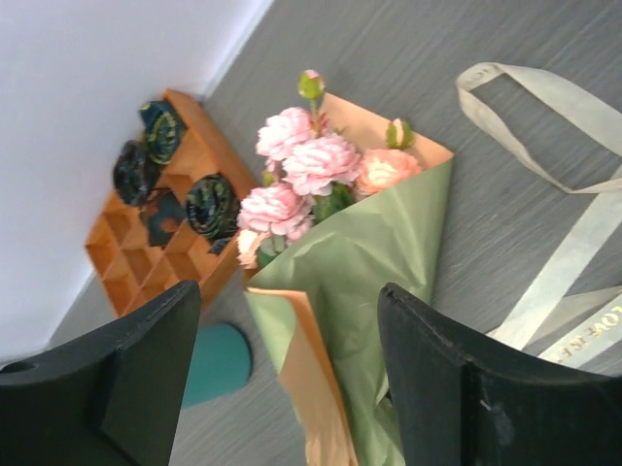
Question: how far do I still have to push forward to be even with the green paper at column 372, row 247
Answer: Close to 15.8 cm.

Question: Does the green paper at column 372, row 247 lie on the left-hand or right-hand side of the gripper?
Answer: I'm going with right.

